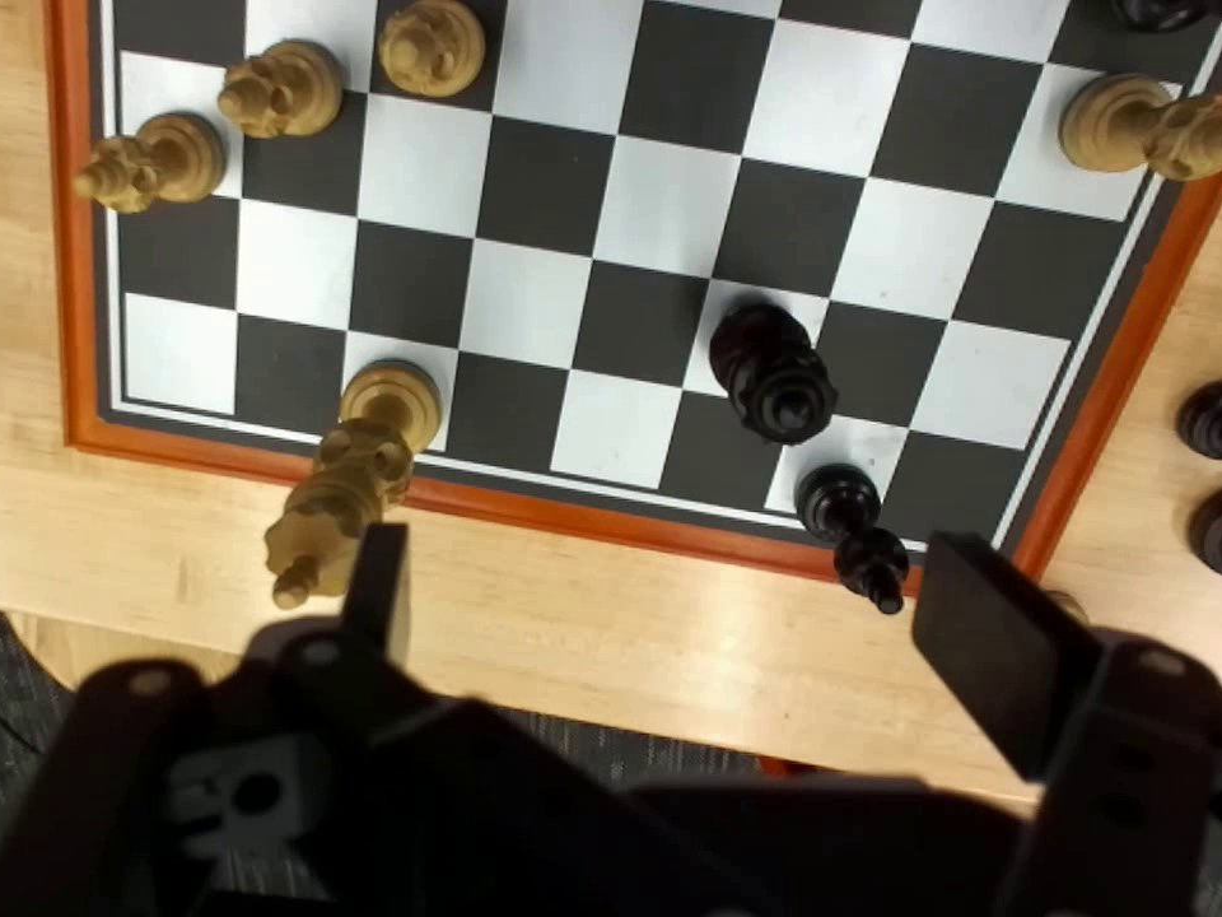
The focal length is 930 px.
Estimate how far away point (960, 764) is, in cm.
41.6
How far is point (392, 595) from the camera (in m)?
0.130
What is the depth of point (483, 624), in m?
0.407
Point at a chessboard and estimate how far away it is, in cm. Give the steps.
Pixel: (662, 196)
Opposite edges: (61, 288), (1178, 288)
Size in the image = 1178 - 61 = 1117 px
Real size ≈ 38.2 cm
Distance = focal length * real size / size in the image = 930 * 38.2 / 1117 = 31.8 cm
